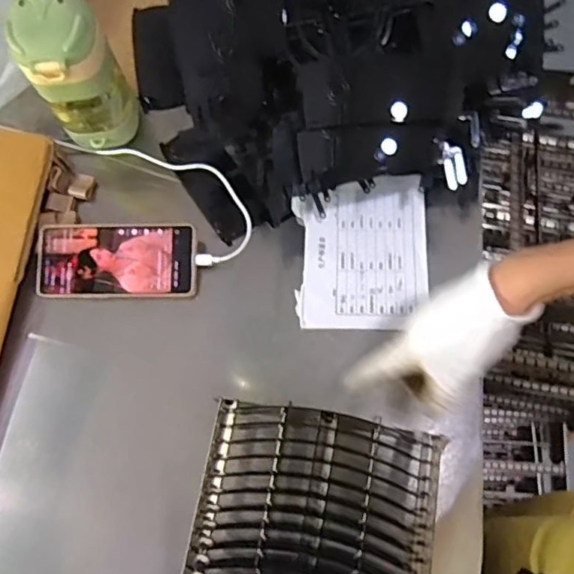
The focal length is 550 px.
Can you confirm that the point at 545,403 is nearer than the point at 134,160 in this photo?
No

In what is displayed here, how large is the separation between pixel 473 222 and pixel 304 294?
0.20 metres

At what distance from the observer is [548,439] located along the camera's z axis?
0.91m

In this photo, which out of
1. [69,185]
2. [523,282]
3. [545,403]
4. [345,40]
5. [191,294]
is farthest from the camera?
[545,403]

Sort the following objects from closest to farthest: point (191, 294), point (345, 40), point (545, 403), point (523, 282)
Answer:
point (523, 282)
point (345, 40)
point (191, 294)
point (545, 403)

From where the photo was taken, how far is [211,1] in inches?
24.01

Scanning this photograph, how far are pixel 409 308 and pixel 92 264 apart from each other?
32.7 cm

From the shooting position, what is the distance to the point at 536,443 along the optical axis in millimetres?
927

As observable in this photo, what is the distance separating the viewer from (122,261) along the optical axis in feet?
1.91

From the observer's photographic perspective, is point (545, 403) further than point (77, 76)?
Yes

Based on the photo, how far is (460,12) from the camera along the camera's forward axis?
1.838ft

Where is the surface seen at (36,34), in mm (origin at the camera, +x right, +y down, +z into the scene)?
(-224, -227, 523)

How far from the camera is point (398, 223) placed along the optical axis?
0.58 meters

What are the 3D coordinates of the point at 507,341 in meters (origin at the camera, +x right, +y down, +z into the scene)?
(0.155, 0.038, 0.379)

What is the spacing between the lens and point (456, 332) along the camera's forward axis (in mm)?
382

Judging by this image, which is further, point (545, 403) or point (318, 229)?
point (545, 403)

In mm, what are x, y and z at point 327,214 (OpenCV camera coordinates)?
(44, -77, 592)

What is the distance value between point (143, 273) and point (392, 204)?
27.1 cm

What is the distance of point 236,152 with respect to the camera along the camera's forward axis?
61.5cm

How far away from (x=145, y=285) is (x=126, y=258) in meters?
0.04

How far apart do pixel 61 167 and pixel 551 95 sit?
605 mm

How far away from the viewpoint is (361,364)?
452 millimetres

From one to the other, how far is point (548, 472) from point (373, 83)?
0.68 meters
